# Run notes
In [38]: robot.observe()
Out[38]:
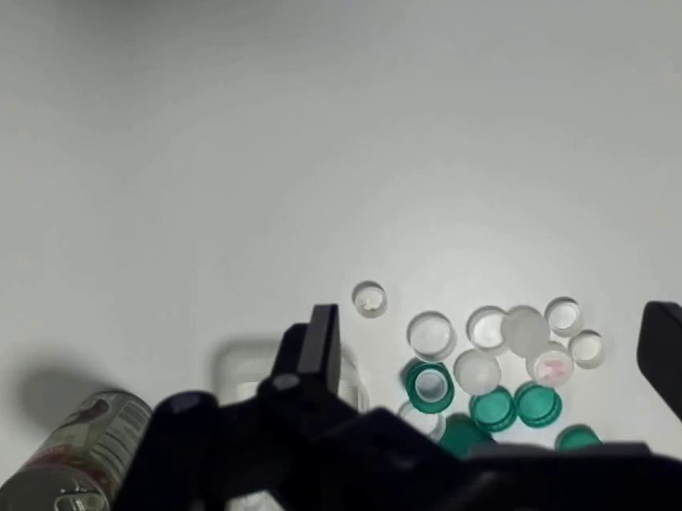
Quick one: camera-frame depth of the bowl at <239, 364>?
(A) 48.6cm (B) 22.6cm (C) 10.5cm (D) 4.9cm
A
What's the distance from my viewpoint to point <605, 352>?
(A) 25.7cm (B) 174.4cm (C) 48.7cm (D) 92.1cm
C
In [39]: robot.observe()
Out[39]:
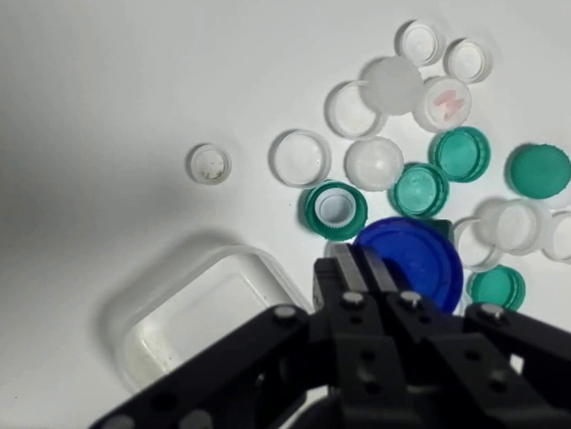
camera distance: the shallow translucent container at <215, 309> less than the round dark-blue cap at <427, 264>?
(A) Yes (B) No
B
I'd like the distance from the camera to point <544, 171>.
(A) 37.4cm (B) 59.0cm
A
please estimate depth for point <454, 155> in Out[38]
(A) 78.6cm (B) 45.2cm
B
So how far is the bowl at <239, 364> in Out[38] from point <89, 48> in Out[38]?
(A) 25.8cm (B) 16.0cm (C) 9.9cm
A
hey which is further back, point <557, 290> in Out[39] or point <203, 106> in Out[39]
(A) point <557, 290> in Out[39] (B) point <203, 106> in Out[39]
A
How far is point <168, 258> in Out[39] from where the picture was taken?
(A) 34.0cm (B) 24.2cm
A
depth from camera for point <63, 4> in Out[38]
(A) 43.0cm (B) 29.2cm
A
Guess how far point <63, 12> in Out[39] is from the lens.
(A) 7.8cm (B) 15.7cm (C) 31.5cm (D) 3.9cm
C
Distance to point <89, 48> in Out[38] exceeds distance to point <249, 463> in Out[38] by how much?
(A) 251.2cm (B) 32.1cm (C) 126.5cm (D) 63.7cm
B
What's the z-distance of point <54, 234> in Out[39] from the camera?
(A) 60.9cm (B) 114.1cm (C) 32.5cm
C
